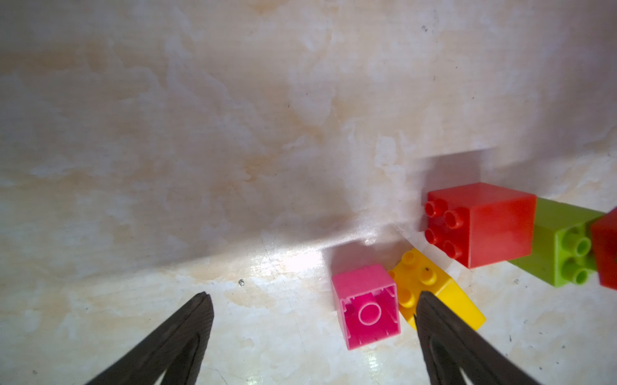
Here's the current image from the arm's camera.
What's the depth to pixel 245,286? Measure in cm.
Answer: 12.8 centimeters
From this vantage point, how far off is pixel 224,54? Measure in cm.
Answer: 10.4 centimeters
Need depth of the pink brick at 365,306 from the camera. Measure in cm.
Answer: 11.8 centimeters
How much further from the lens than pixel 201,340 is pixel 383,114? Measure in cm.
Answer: 3.2 centimeters
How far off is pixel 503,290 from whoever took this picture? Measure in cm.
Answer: 16.1 centimeters
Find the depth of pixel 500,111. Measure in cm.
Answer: 13.4 centimeters
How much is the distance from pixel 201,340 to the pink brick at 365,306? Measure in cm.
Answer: 8.0 centimeters
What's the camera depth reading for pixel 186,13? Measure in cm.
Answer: 9.9 centimeters
